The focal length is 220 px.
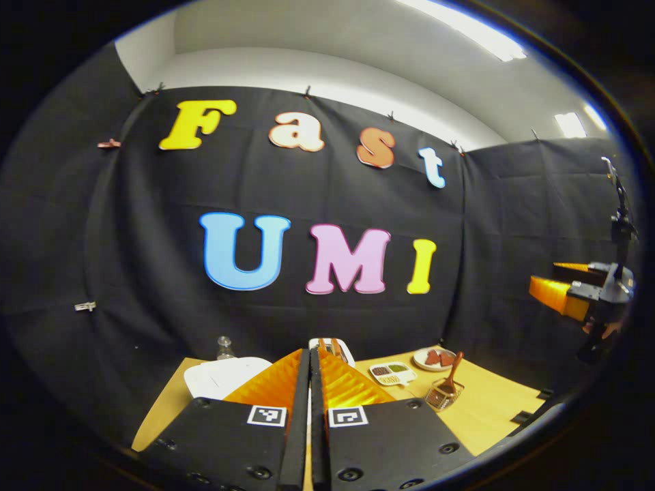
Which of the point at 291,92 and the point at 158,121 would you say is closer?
the point at 158,121

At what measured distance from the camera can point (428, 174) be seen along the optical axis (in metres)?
1.043

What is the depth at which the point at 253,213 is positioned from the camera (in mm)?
758

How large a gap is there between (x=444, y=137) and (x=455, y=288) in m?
1.152

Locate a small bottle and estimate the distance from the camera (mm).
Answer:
[223, 346], 480 mm

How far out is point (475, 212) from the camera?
3.645 ft

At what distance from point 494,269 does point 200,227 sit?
4.664 ft

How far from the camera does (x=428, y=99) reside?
124.2cm

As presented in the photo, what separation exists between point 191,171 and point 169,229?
0.866ft

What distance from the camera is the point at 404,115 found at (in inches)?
42.72

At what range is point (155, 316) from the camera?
0.601 metres

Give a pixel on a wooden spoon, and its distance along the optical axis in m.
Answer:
(454, 368), 0.488 m

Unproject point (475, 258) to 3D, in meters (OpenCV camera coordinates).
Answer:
(0.871, 0.079, 1.071)

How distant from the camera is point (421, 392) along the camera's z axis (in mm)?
540

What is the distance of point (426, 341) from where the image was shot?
1049 millimetres

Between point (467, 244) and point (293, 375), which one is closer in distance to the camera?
point (293, 375)

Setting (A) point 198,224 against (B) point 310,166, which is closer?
(A) point 198,224

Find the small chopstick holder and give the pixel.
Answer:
(444, 395)

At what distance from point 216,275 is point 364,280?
588mm

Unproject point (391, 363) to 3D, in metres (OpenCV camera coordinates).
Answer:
(0.280, 0.559, 0.767)

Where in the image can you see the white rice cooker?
(221, 376)
